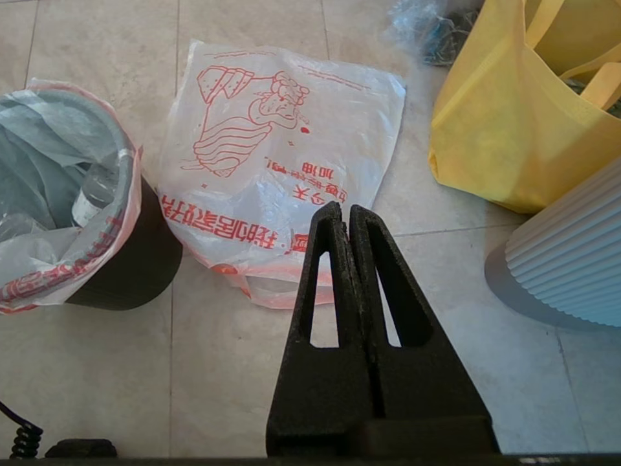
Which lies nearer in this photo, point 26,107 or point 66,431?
point 26,107

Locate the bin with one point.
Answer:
(125, 259)

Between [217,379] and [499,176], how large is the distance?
0.485 metres

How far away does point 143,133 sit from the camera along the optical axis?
728 mm

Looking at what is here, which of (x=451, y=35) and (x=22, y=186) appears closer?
(x=22, y=186)

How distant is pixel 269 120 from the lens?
2.071 feet

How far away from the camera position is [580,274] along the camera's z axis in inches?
15.51

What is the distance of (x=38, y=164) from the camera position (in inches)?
21.48

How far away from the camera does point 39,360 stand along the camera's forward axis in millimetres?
617

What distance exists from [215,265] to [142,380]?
211mm

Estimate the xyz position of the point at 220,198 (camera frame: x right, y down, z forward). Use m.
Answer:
(-0.118, -0.045, 0.549)

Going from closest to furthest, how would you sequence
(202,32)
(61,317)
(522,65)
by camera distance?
(522,65) → (61,317) → (202,32)

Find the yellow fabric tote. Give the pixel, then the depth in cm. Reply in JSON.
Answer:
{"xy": [513, 130], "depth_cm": 47.1}

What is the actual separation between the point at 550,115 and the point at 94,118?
1.583ft

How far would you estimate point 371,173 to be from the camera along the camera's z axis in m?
0.657

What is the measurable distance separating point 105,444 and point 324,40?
74.2cm

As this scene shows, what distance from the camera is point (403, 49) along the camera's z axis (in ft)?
2.439

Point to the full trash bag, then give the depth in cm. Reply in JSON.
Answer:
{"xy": [16, 195], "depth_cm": 54.6}

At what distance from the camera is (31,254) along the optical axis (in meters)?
0.418

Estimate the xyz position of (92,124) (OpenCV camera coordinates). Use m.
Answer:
(-0.249, -0.124, 0.476)
